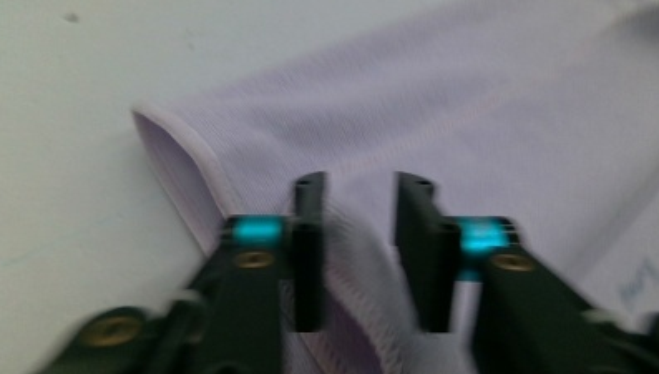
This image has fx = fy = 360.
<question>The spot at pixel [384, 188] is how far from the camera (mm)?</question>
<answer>137 millimetres</answer>
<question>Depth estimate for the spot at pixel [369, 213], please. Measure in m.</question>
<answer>0.12 metres</answer>
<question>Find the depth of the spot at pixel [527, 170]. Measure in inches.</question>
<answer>6 inches</answer>
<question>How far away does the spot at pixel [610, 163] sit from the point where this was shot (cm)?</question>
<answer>18 centimetres</answer>
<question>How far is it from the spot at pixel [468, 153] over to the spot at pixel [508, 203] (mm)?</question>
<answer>30 millimetres</answer>
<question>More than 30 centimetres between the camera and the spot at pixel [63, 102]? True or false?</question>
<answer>false</answer>
